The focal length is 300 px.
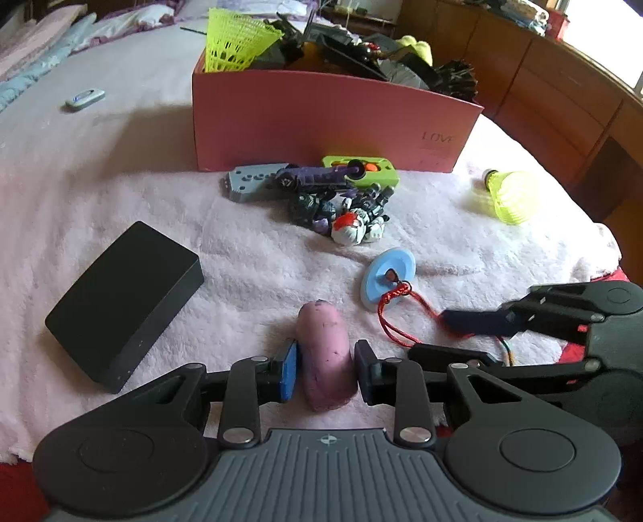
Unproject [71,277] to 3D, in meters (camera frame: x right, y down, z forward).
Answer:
(-0.179, 0.001, 0.153)

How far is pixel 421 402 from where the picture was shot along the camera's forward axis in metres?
0.073

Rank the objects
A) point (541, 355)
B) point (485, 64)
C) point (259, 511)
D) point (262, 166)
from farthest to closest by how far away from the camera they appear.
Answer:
1. point (485, 64)
2. point (262, 166)
3. point (541, 355)
4. point (259, 511)

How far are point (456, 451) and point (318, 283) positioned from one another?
0.489ft

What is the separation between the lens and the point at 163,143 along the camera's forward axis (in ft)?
0.835

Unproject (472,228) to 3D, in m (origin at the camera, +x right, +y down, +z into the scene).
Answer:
(0.136, -0.045, 0.260)

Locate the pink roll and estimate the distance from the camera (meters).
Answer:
[326, 357], 0.132 meters

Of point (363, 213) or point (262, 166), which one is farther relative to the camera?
point (262, 166)

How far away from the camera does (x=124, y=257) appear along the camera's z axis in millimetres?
149

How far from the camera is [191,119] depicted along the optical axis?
11.37 inches

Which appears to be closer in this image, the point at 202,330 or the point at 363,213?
the point at 202,330

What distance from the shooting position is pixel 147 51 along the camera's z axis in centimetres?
51.1

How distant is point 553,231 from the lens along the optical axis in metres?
0.302

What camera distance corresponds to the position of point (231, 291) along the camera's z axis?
0.178m

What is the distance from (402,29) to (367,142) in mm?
2043

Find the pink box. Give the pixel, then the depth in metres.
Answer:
[322,121], 0.231 metres

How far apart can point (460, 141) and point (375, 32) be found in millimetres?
1647

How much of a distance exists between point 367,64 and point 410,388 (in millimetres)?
294

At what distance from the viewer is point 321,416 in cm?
14.3
